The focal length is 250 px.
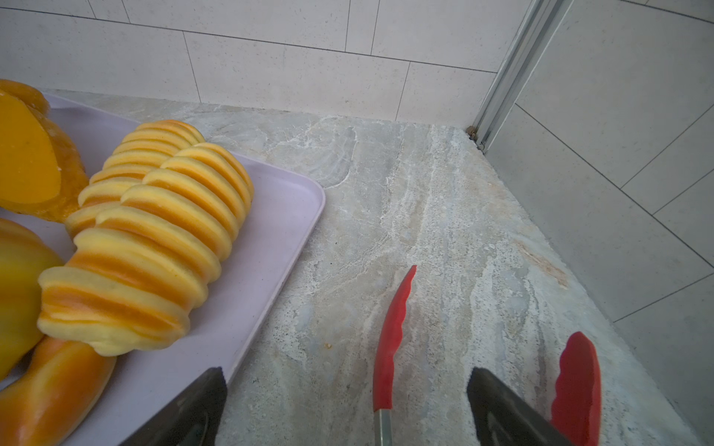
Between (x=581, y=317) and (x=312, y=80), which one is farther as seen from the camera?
(x=312, y=80)

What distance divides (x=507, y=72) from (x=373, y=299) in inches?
15.71

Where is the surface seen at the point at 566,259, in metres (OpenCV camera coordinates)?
(0.279, 0.022, 0.313)

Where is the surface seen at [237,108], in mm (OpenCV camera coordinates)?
(-151, -175, 355)

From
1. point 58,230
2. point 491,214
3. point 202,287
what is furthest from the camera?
point 491,214

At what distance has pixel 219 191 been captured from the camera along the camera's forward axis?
0.176 meters

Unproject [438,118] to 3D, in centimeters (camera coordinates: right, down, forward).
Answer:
(16.2, -19.6, 43.1)

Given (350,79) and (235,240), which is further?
(350,79)

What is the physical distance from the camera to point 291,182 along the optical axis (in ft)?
0.849

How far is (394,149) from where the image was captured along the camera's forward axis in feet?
1.113

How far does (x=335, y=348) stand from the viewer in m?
0.166

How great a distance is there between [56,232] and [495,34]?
538mm

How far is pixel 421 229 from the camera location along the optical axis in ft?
0.817

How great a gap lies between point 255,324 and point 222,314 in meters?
0.029

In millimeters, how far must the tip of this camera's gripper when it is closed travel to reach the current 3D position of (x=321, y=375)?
67

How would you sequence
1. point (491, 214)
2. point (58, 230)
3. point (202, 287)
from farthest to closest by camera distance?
point (491, 214) > point (58, 230) > point (202, 287)

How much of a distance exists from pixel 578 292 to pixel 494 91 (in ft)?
1.050

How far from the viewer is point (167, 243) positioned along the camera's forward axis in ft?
0.455

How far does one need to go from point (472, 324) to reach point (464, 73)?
37.0 centimetres

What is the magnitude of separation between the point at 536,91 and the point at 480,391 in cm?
43.4

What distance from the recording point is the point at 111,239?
0.124 metres

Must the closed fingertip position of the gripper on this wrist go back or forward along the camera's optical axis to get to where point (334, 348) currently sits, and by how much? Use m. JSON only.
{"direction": "forward", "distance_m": 0.072}

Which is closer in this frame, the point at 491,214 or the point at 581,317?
the point at 581,317

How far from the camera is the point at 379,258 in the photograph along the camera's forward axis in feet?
0.716

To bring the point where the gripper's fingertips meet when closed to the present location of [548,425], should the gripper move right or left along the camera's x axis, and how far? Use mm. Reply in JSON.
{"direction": "right", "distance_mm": 53}

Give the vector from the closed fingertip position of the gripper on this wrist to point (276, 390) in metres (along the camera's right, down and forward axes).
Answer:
(-0.038, 0.031, 0.053)

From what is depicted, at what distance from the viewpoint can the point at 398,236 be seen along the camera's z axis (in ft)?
0.780
